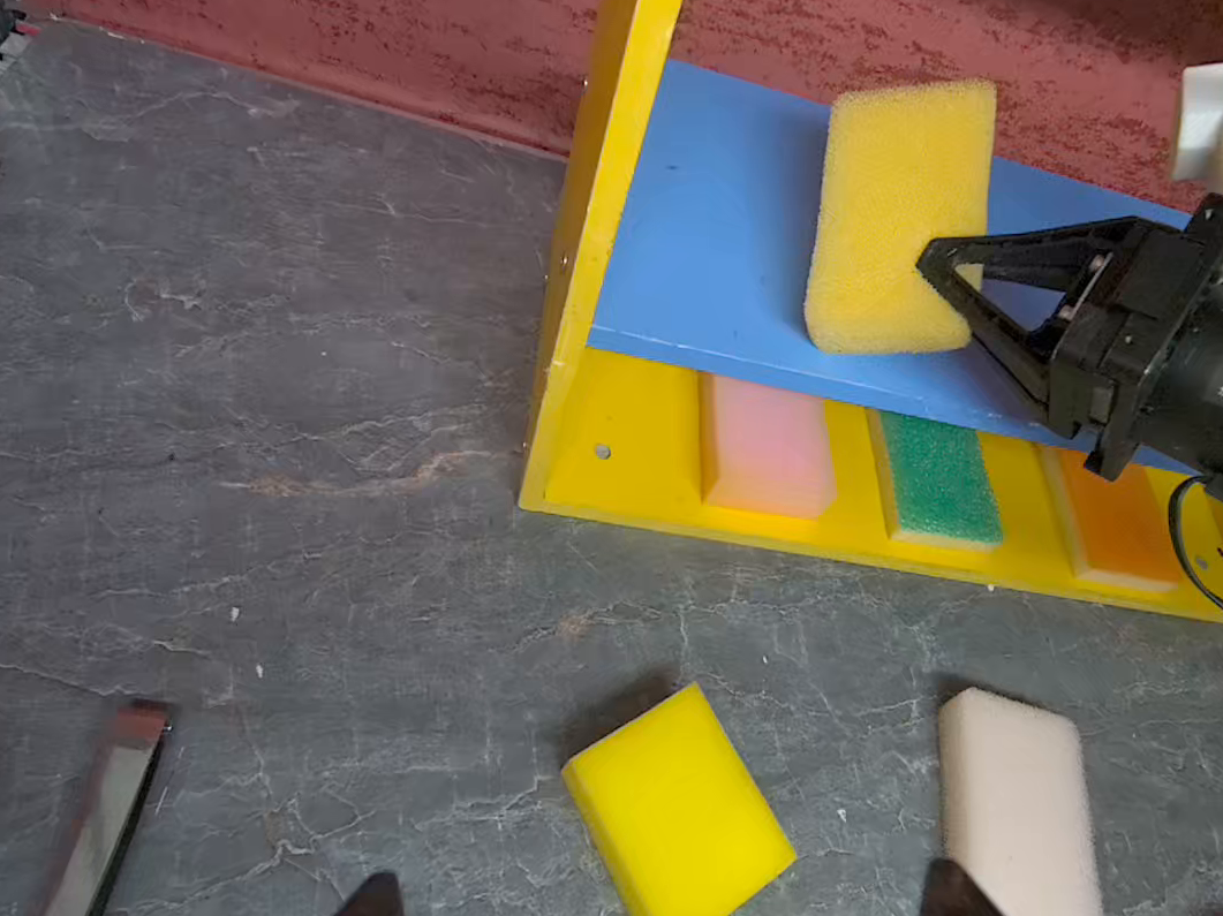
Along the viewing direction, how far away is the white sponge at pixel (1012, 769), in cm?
40.0 cm

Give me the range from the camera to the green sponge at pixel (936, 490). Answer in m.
0.478 m

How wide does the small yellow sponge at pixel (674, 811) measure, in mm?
73 mm

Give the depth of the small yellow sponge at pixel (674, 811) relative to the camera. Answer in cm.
34.0 cm

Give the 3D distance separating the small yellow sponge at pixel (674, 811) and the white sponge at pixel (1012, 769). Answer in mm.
185 mm

